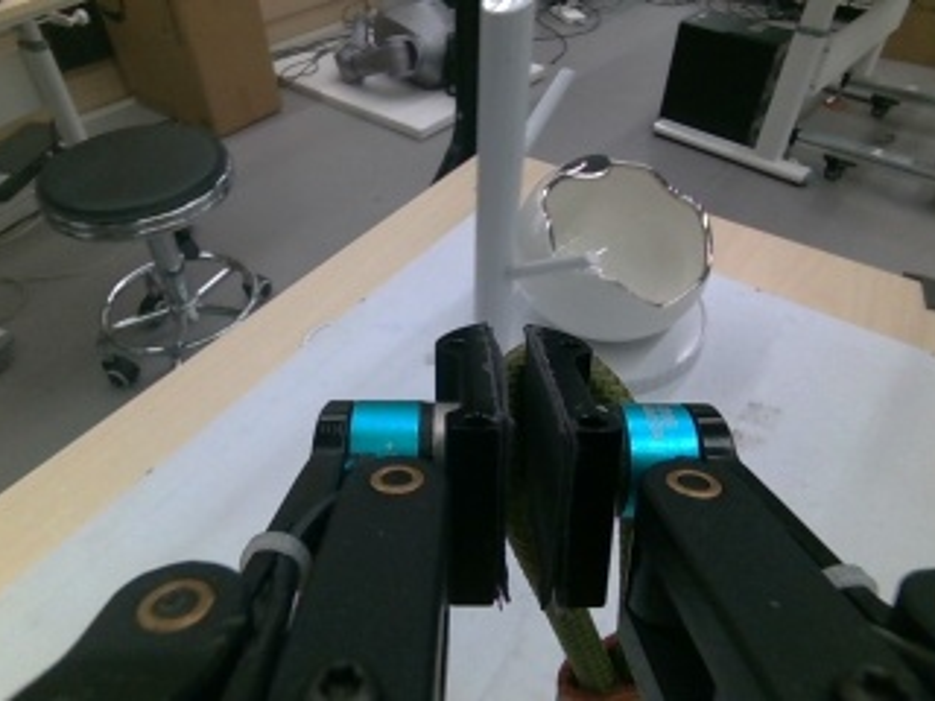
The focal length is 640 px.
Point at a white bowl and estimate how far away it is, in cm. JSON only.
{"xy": [609, 217], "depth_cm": 46.8}
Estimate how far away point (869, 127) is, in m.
2.090
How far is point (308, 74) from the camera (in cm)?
245.4
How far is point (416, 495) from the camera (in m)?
0.067
